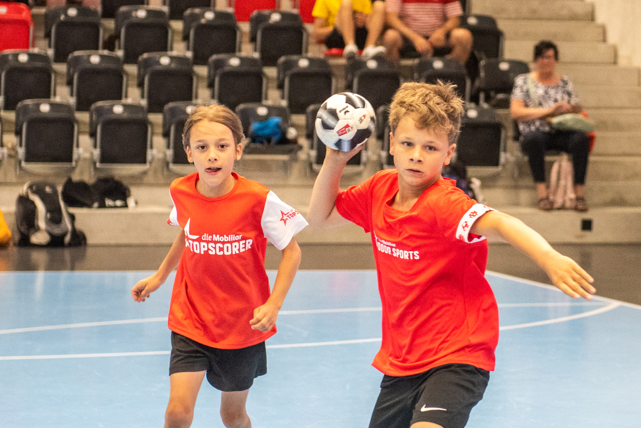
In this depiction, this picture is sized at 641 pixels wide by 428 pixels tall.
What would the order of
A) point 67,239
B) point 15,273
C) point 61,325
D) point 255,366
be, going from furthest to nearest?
point 67,239 → point 15,273 → point 61,325 → point 255,366

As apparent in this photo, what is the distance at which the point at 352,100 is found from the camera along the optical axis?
4736 mm

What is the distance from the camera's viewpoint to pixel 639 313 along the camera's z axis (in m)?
10.4

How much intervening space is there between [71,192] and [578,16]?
423 inches

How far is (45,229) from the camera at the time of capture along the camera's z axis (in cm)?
1570

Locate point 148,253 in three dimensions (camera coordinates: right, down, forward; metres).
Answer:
(-1.80, 0.41, 15.31)

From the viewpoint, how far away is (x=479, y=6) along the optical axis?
23892mm

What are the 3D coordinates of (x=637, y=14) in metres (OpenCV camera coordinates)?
(4.73, -2.98, 21.93)

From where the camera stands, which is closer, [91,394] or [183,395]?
[183,395]

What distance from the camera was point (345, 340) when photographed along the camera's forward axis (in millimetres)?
8819

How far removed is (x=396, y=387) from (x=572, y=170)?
541 inches

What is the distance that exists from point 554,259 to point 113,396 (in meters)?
3.76

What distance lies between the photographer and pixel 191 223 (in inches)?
199

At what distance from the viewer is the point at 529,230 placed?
3630 mm

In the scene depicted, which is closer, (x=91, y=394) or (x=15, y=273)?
(x=91, y=394)

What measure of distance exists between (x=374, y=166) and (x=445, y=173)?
2.40 meters

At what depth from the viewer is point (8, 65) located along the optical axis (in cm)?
1805

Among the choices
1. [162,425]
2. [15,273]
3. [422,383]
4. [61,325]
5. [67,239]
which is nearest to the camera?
[422,383]

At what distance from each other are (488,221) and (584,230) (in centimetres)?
1431

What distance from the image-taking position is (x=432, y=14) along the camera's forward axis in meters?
20.5

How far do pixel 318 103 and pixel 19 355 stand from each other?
11.3 m

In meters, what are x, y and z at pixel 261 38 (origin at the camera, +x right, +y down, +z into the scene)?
(-0.82, -2.44, 20.39)

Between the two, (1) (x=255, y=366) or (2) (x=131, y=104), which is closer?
(1) (x=255, y=366)
